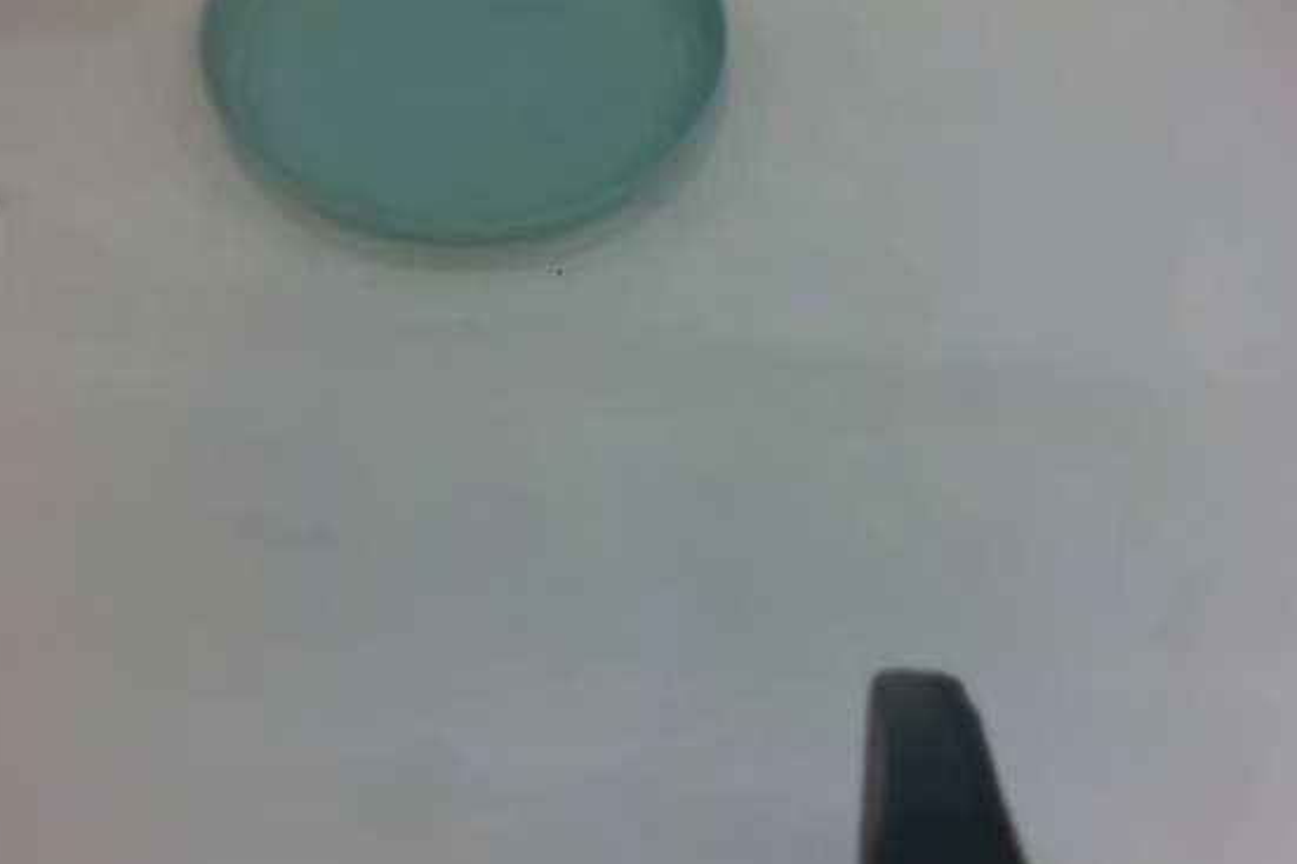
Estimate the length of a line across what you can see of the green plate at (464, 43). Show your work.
Real span ≈ 20.5 cm
Edge pixels: (203, 45), (723, 45)
Span in the image = 723 − 203 = 520 px
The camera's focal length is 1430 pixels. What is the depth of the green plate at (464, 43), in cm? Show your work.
Depth = focal length × real span ÷ span in the image = 1430 × 20.5 ÷ 520 = 56.4 cm
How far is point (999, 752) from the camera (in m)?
0.44
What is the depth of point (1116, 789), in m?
0.44
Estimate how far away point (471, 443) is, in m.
0.49
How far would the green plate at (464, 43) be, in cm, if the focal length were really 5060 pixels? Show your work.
Depth = focal length × real span ÷ span in the image = 5060 × 20.5 ÷ 520 = 199.5 cm
